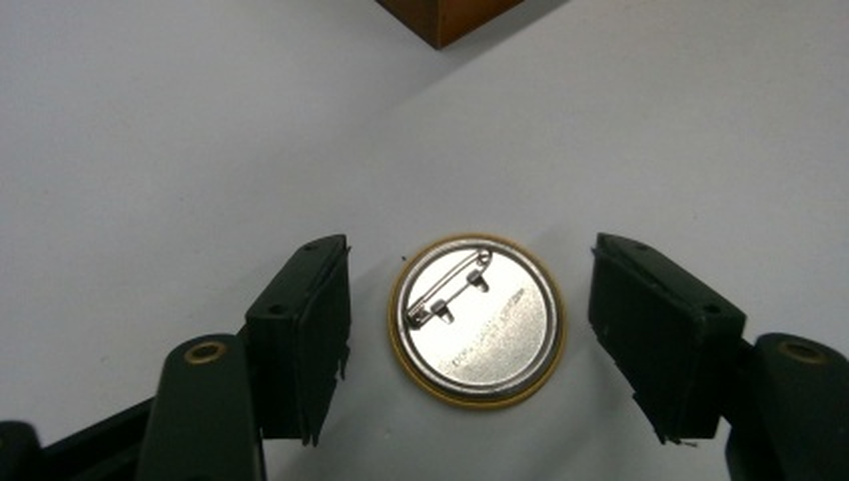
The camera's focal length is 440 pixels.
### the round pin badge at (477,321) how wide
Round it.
4 cm.

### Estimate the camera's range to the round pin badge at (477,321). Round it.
11 cm.

